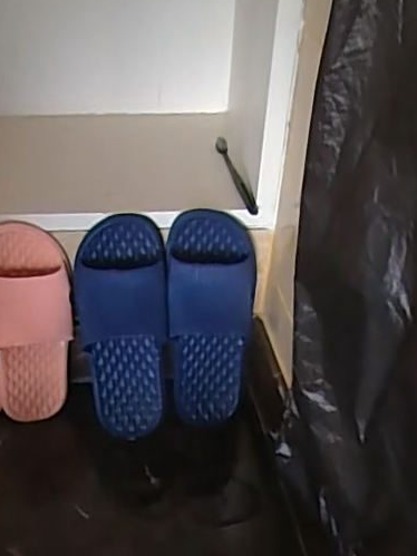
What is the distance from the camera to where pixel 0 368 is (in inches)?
31.40

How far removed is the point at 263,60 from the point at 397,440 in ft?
1.811

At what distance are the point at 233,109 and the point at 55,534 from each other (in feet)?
1.977

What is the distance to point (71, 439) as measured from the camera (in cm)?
83.4

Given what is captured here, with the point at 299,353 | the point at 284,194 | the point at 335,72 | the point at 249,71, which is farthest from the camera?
the point at 249,71

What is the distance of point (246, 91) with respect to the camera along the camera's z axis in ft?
2.896

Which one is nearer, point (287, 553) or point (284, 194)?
point (287, 553)

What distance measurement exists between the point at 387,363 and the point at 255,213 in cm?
37.3

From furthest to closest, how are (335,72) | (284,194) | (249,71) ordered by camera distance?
(249,71)
(284,194)
(335,72)

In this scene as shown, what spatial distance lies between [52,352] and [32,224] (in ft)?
0.550

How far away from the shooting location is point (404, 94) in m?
0.366

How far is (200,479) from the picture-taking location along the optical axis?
0.783 m

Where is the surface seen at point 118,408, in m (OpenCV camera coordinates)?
(-0.113, 0.165, 0.821)

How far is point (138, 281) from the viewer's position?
728mm

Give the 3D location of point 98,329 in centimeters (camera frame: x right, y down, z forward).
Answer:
(-12.6, 5.9, 75.0)

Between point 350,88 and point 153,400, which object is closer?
point 350,88

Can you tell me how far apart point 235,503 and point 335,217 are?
18.17 inches

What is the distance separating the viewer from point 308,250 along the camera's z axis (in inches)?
17.70

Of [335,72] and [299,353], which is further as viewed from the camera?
[299,353]

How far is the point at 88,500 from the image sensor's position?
0.757 m

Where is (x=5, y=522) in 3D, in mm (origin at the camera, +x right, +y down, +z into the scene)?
(-226, 271, 714)

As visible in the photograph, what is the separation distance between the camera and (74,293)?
0.762m

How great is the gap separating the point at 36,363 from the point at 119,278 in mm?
181
